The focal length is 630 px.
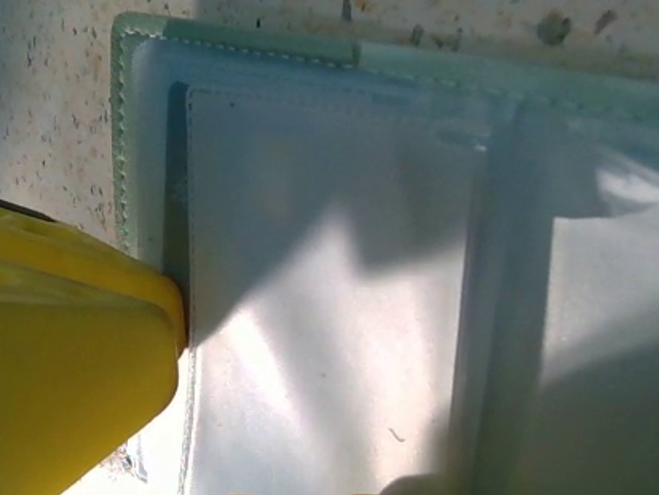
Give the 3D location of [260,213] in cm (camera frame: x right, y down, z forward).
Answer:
(-1.1, -0.5, 10.0)

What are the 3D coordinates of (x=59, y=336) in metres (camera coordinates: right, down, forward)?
(-0.034, 0.011, 0.077)

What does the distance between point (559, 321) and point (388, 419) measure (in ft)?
0.10

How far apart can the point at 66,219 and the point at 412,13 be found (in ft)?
0.40

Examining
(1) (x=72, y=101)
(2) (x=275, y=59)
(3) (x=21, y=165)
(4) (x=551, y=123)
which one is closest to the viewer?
(4) (x=551, y=123)

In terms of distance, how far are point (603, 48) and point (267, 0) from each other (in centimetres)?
5.4

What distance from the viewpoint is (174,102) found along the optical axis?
0.11 m

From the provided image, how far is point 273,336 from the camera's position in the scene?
10.2 centimetres

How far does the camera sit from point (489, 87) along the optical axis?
73 mm

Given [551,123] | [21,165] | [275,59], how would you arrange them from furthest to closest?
[21,165]
[275,59]
[551,123]

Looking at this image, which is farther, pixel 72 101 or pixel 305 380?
pixel 72 101

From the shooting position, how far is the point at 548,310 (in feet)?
0.23

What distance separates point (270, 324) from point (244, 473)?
3.2 centimetres

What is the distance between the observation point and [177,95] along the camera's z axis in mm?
110

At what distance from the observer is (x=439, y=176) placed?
0.250 feet

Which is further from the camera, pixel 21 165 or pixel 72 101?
pixel 21 165

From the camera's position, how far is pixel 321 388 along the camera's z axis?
0.315ft

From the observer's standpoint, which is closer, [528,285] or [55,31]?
[528,285]

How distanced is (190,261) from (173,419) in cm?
4.0

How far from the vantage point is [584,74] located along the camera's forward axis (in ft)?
0.22

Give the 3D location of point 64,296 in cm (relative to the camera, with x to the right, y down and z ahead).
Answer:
(-3.6, 0.7, 8.2)

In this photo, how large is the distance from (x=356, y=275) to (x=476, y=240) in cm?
1.9

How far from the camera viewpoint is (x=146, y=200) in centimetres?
12.4
